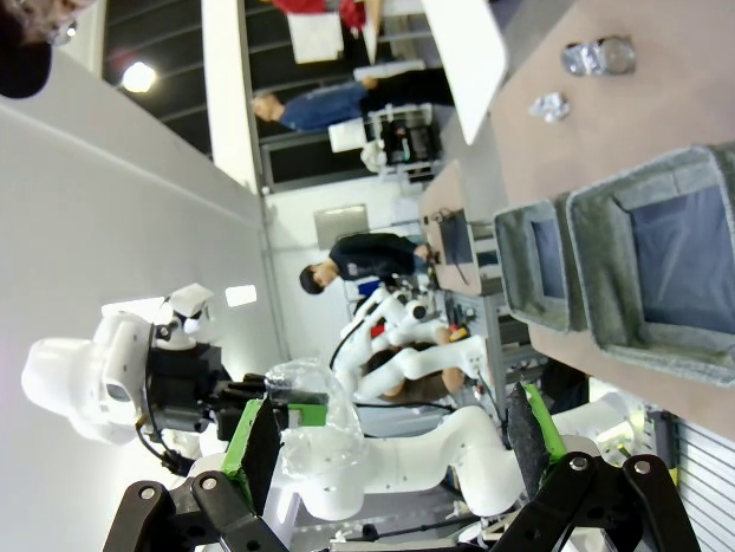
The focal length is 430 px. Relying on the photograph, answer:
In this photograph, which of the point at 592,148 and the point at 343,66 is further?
the point at 343,66

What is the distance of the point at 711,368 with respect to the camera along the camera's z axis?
321mm

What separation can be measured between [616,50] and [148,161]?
3.144 meters

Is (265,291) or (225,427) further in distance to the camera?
(265,291)

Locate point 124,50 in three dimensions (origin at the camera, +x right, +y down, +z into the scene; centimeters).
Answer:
(-377.6, -355.4, 536.4)

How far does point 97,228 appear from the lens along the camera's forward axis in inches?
83.88

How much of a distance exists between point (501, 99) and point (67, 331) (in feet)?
6.727

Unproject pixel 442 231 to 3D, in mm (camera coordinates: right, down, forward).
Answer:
(399, -240, 2284)

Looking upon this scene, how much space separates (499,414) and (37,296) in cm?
222.3

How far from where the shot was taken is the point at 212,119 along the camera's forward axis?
5.605 meters

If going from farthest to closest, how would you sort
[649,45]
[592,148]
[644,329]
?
[592,148] → [644,329] → [649,45]

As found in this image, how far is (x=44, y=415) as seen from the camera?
4.646ft

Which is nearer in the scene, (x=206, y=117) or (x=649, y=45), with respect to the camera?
(x=649, y=45)

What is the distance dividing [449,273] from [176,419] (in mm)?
2030

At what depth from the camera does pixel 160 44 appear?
5448 millimetres

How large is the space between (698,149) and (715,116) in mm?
100

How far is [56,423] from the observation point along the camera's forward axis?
1.482 meters

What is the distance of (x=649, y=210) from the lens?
1.535ft

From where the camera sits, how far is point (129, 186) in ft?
8.435

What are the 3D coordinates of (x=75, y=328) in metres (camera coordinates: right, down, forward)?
(-1.452, 0.247, 1.800)

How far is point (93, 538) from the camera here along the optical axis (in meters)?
1.444

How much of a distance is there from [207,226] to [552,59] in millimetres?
3752

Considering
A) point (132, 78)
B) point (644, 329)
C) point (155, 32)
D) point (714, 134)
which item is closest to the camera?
point (714, 134)
